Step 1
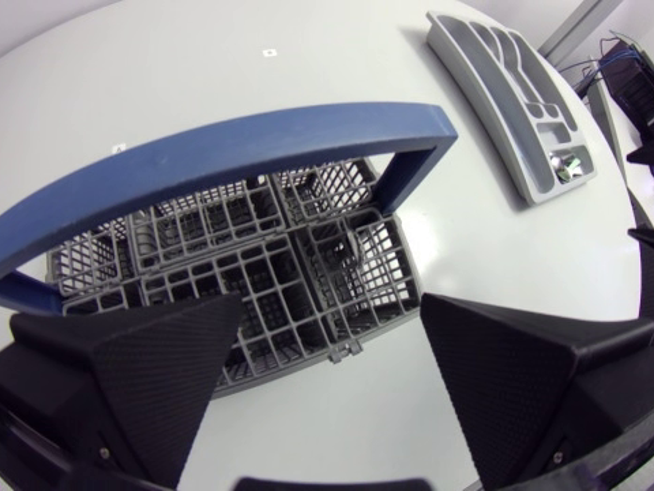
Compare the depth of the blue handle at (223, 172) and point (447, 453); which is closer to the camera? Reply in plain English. The blue handle at (223, 172), I think.
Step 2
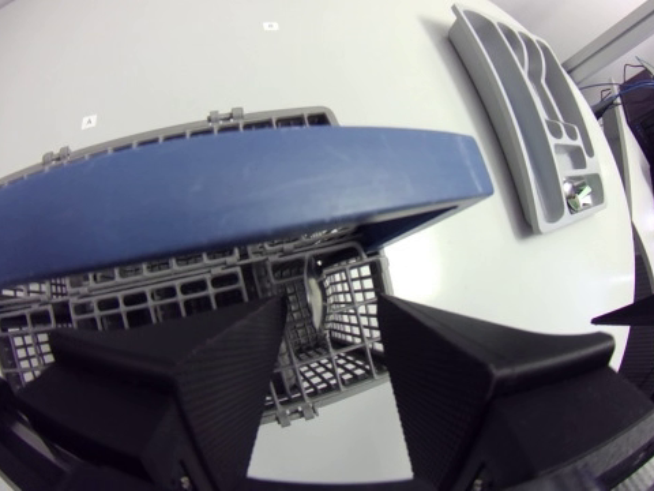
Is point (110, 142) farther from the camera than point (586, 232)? No.
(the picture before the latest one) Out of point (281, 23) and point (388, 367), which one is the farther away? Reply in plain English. The more distant is point (281, 23).
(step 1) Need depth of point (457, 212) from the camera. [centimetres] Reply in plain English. Estimated at 34.9 centimetres.
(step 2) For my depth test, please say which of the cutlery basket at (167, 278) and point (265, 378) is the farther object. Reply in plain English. That's the cutlery basket at (167, 278).
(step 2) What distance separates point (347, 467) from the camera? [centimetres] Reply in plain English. Depth: 23.9 centimetres.
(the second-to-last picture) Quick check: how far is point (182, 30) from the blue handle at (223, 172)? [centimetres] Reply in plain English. Somewhere around 44.5 centimetres.
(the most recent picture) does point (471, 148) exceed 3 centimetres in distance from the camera Yes.
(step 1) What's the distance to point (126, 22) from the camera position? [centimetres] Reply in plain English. The camera is 32.6 centimetres from point (126, 22).
